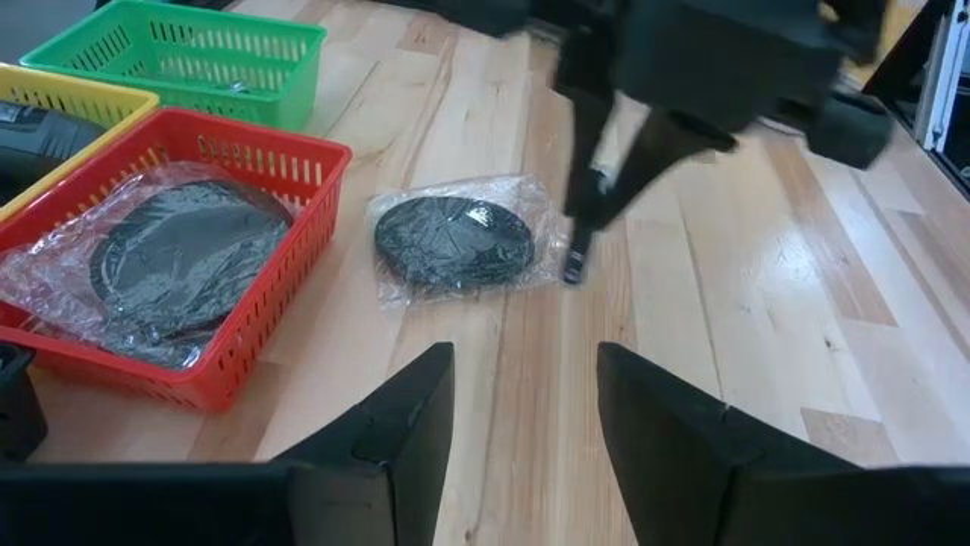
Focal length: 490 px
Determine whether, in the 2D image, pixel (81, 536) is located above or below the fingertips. Below.
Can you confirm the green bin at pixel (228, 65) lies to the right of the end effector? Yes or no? No.
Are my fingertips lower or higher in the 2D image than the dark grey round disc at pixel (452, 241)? Lower.
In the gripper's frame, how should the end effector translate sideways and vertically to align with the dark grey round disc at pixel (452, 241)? 3.3 cm left; 2.6 cm down.
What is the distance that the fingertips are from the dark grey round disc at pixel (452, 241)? 19.6 cm.
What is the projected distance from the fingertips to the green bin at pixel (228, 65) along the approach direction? 32.0 cm forward.
